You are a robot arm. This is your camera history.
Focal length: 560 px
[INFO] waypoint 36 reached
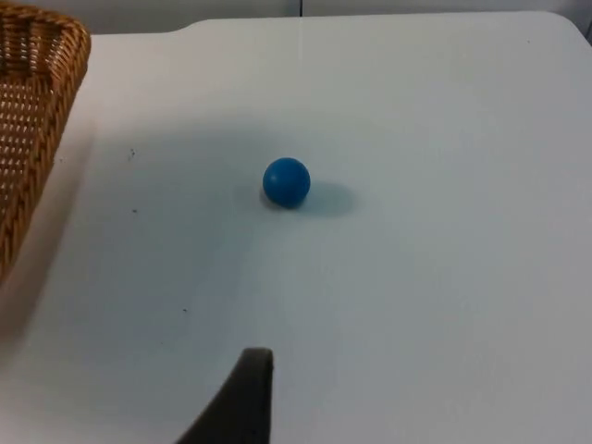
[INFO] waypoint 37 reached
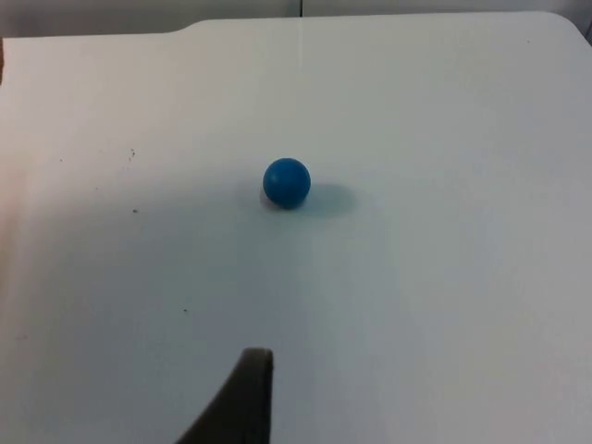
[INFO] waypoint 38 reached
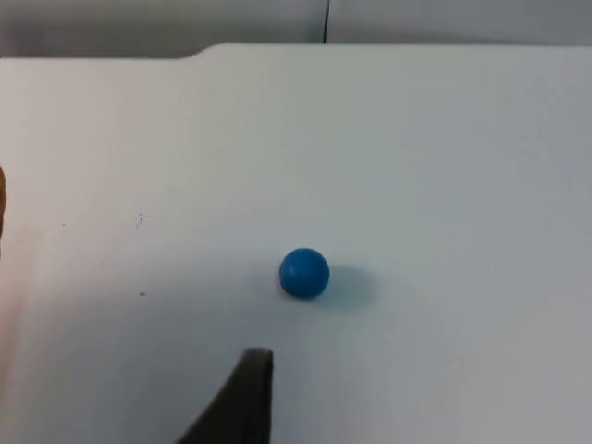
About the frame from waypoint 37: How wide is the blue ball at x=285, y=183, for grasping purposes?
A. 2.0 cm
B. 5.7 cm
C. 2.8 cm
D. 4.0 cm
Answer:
D. 4.0 cm
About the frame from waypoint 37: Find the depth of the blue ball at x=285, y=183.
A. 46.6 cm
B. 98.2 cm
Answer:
A. 46.6 cm
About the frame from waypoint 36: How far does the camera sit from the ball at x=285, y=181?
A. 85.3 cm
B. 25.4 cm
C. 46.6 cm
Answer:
C. 46.6 cm
